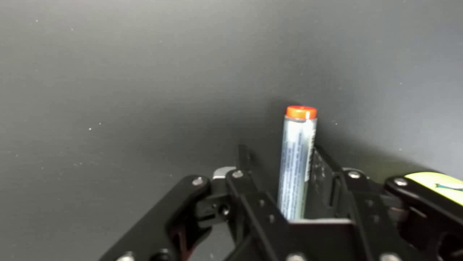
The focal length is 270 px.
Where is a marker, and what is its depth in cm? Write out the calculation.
Location: (299, 127)
Opposite edges: (281, 161), (310, 164)
Size in the image = sqrt((310 - 281)^2 + (164 - 161)^2) = 29 px
Real size ≈ 1.8 cm
Distance from the camera = focal length * real size / size in the image = 270 * 1.8 / 29 = 16.8 cm
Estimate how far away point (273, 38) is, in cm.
16.2
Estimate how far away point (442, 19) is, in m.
0.158
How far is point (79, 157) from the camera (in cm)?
18.1
